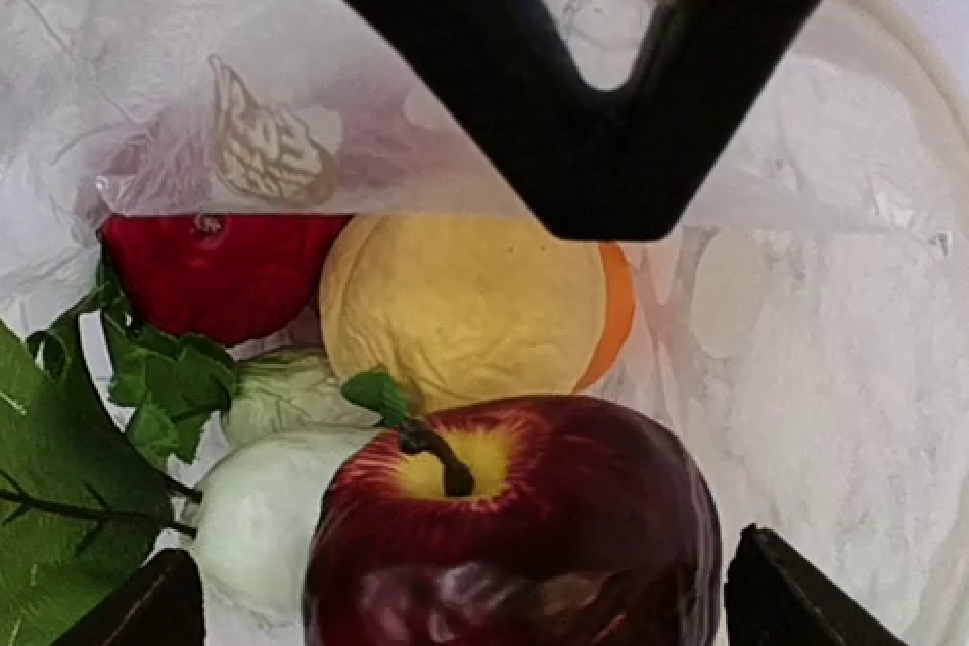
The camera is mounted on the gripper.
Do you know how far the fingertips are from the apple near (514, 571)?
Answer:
1.9 centimetres
